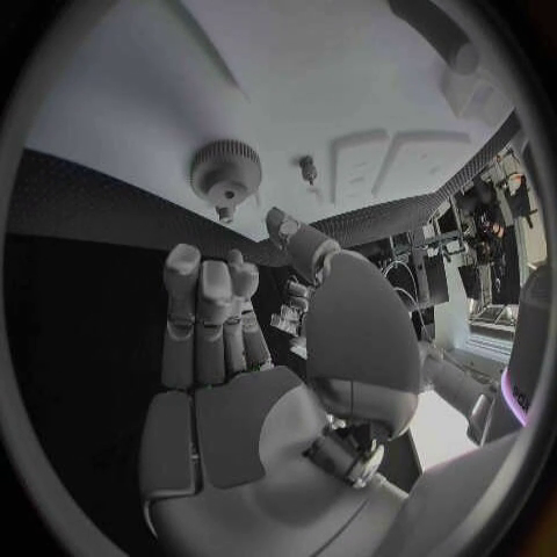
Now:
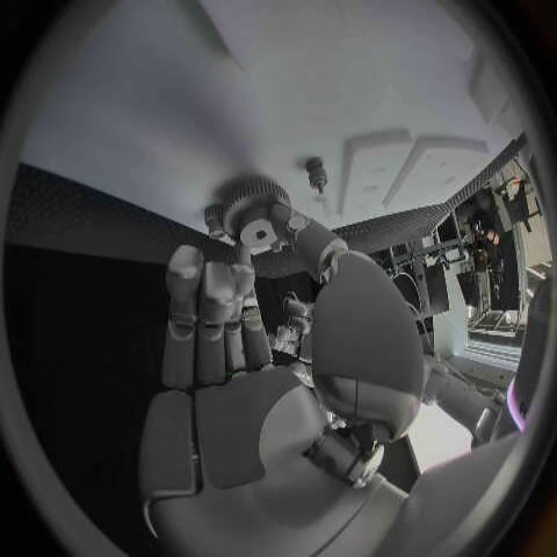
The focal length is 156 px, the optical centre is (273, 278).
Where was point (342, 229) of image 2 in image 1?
[338, 217]
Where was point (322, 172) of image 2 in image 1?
[312, 168]
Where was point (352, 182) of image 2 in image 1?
[339, 175]
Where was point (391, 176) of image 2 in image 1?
[376, 169]
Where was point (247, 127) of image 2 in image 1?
[249, 135]
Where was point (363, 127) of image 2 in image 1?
[345, 129]
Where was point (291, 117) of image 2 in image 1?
[283, 127]
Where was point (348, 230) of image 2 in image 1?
[343, 218]
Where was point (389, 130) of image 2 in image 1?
[368, 130]
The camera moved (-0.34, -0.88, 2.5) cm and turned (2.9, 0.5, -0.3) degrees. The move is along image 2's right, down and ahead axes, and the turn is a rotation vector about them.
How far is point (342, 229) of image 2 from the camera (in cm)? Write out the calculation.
Same point in image 1: (338, 217)
Lens distortion: too large to triangulate
Depth by eye ≈ 26.4 cm
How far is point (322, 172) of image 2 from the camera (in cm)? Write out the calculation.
Same point in image 1: (312, 168)
Lens distortion: too large to triangulate
Depth by eye ≈ 9.9 cm
